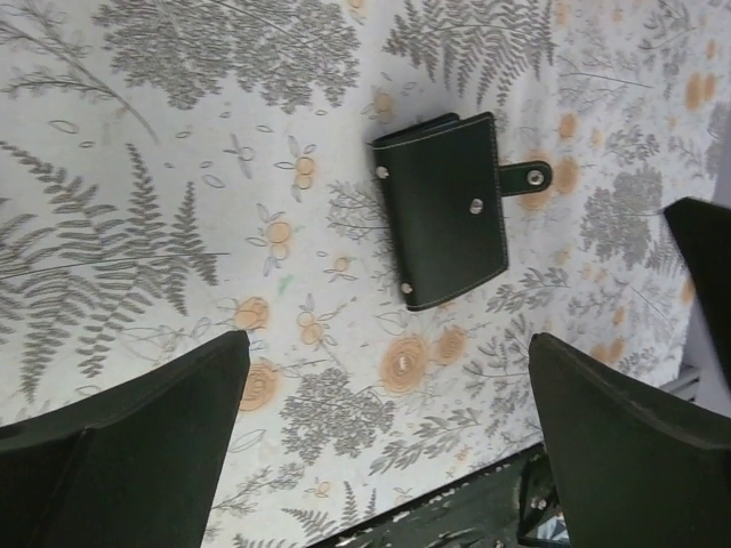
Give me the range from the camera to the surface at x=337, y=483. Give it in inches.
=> About 12.2 inches
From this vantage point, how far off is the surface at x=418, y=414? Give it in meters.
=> About 0.341 meters
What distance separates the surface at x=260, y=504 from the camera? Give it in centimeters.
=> About 27.9 centimeters
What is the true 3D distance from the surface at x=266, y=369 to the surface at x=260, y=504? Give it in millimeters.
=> About 81 millimeters
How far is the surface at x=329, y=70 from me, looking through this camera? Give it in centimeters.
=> About 25.3 centimeters
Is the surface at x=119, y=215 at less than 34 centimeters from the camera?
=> Yes
